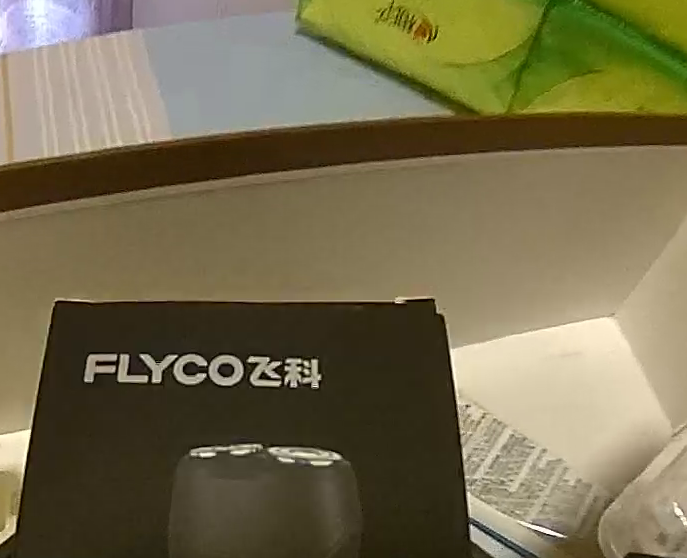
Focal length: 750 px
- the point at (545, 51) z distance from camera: 0.34 m
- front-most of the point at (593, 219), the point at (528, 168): the point at (528, 168)
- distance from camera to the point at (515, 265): 0.25 m
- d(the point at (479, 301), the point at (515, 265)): 0.02 m
